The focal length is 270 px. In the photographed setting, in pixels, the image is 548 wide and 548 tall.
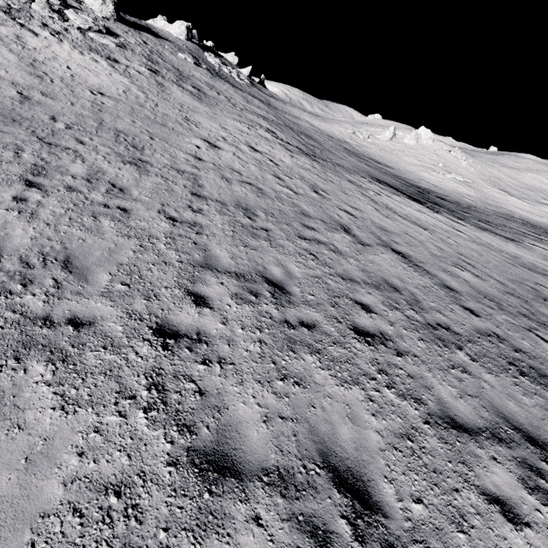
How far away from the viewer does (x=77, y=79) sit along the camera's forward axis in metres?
16.4

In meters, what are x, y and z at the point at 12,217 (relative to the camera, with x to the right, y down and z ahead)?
(-5.66, -1.21, 5.93)

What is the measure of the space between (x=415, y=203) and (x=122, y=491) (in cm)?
2222

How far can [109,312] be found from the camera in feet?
15.5

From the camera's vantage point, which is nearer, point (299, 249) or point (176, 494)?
point (176, 494)

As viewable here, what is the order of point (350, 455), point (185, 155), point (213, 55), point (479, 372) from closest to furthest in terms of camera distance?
point (350, 455), point (479, 372), point (185, 155), point (213, 55)

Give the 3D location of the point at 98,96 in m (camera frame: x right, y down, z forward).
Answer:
(-9.79, -9.89, 15.25)

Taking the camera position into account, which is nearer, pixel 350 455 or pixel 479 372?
pixel 350 455

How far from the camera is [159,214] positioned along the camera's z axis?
7.81m

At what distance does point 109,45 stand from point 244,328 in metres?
31.5

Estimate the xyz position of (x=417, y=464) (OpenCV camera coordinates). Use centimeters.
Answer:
(214, 284, 409)

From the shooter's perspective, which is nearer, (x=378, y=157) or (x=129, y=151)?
(x=129, y=151)

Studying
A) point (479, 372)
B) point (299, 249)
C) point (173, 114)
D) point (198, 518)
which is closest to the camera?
point (198, 518)

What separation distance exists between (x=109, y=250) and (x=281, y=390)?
4690 mm

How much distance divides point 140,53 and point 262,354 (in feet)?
110

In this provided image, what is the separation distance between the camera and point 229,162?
13.6m

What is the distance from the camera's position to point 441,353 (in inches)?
252

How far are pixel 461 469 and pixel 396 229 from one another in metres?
10.7

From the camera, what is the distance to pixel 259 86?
2218 inches

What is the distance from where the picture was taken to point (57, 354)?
3912 mm

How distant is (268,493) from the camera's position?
329 cm

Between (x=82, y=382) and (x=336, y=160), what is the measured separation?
2412cm

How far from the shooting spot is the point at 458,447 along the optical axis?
4516 mm
